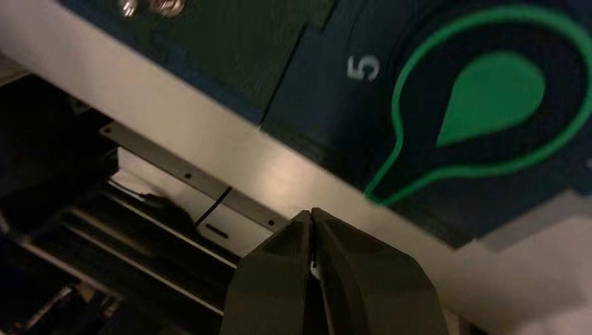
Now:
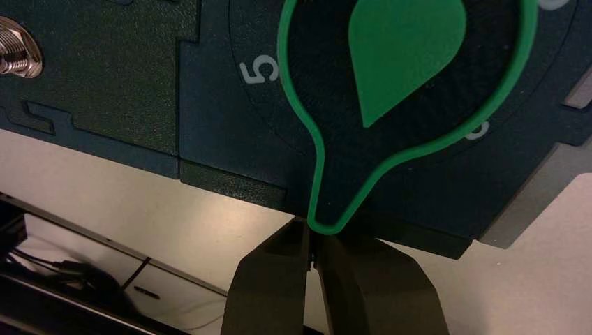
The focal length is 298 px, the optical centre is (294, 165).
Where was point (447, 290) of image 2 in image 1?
[561, 247]
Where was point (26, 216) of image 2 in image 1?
[119, 149]
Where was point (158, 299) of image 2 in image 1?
[227, 238]
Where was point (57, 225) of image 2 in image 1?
[144, 159]
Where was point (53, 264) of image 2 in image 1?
[139, 195]
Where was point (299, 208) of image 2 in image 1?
moved
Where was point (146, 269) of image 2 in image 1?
[219, 208]
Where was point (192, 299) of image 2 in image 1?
[258, 241]
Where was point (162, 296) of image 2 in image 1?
[230, 236]
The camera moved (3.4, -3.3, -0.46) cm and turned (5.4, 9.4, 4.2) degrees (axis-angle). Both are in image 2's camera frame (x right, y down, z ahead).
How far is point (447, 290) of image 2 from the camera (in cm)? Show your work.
Same point in image 1: (561, 247)
Lens distortion: small
With the camera's turn undone = (561, 247) rotated by (-5.4, -9.4, -4.2) degrees = (494, 250)
Disparity in x = 494 − 447 = 47 px
Pixels from centre = 494 − 294 = 200 px
Depth = (focal length × move right − pixels from centre × move ahead) ÷ disparity = (298 × 3.4 − 200 × (-0.46)) ÷ 47 = (1013.2 − (-92)) ÷ 47 = 1105.2 ÷ 47 = 23.5 cm
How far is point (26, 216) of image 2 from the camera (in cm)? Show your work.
Same point in image 1: (119, 149)
Lens distortion: small
With the camera's turn undone = (119, 149) rotated by (-5.4, -9.4, -4.2) degrees = (45, 193)
Disparity in y = 193 − 216 = -23 px
Pixels from centre = 193 − 165 = 28 px
Depth = (focal length × move down − pixels from centre × move ahead) ÷ disparity = (298 × (-3.3) − 28 × (-0.46)) ÷ (-23) = (-983.4 − (-12.88)) ÷ (-23) = -970.52 ÷ (-23) = 42.2 cm
